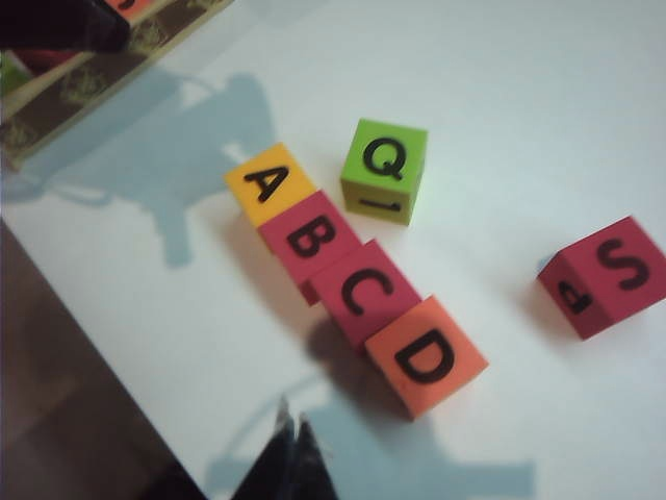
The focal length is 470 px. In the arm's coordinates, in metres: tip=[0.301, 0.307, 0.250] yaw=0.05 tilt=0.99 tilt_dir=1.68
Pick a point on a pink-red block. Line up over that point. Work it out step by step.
Pink-red block: pixel (607, 276)
Where the gripper would land: (360, 459)
Error right in the image ≈ 0.144 m
Error up in the image ≈ 0.096 m
Image right, in the arm's axes = (cos(yaw), sin(yaw)) = (cos(0.05), sin(0.05)) = (0.999, 0.050)
Image up, in the arm's axes = (-sin(yaw), cos(yaw)) = (-0.050, 0.999)
Move = error right × image right + error up × image up = 0.144 × (0.999, 0.050) + 0.096 × (-0.050, 0.999) = (0.139, 0.103) m
New position = tip + move = (0.301, 0.307) + (0.139, 0.103) = (0.440, 0.410) m
Length of the move = √(0.139² + 0.103²) = 0.173 m
Lined up before moving (within 0.02 m)? 0.173 ≥ 0.02, so no
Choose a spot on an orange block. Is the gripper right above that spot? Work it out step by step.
Orange block: pixel (427, 358)
Where the gripper would land: (360, 459)
Error right in the image ≈ 0.041 m
Error up in the image ≈ 0.050 m
Image right, in the arm's axes = (cos(yaw), sin(yaw)) = (cos(0.05), sin(0.05)) = (0.999, 0.050)
Image up, in the arm's axes = (-sin(yaw), cos(yaw)) = (-0.050, 0.999)
Move = error right × image right + error up × image up = 0.041 × (0.999, 0.050) + 0.050 × (-0.050, 0.999) = (0.038, 0.052) m
New position = tip + move = (0.301, 0.307) + (0.038, 0.052) = (0.339, 0.359) m
Length of the move = √(0.038² + 0.052²) = 0.064 m
Lined up (within 0.02 m)? 0.064 ≥ 0.02, so no
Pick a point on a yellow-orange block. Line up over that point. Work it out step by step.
Yellow-orange block: pixel (266, 184)
Where the gripper would land: (360, 459)
Error right in the image ≈ -0.060 m
Error up in the image ≈ 0.167 m
Image right, in the arm's axes = (cos(yaw), sin(yaw)) = (cos(0.05), sin(0.05)) = (0.999, 0.050)
Image up, in the arm's axes = (-sin(yaw), cos(yaw)) = (-0.050, 0.999)
Move = error right × image right + error up × image up = -0.060 × (0.999, 0.050) + 0.167 × (-0.050, 0.999) = (-0.068, 0.164) m
New position = tip + move = (0.301, 0.307) + (-0.068, 0.164) = (0.233, 0.471) m
Length of the move = √((-0.068)² + 0.164²) = 0.178 m
Lined up before moving (within 0.02 m)? 0.178 ≥ 0.02, so no
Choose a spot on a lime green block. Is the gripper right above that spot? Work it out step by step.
Lime green block: pixel (380, 179)
Where the gripper would land: (360, 459)
Error right in the image ≈ 0.016 m
Error up in the image ≈ 0.167 m
Image right, in the arm's axes = (cos(yaw), sin(yaw)) = (cos(0.05), sin(0.05)) = (0.999, 0.050)
Image up, in the arm's axes = (-sin(yaw), cos(yaw)) = (-0.050, 0.999)
Move = error right × image right + error up × image up = 0.016 × (0.999, 0.050) + 0.167 × (-0.050, 0.999) = (0.008, 0.168) m
New position = tip + move = (0.301, 0.307) + (0.008, 0.168) = (0.309, 0.475) m
Length of the move = √(0.008² + 0.168²) = 0.168 m
Lined up (within 0.02 m)? 0.168 ≥ 0.02, so no
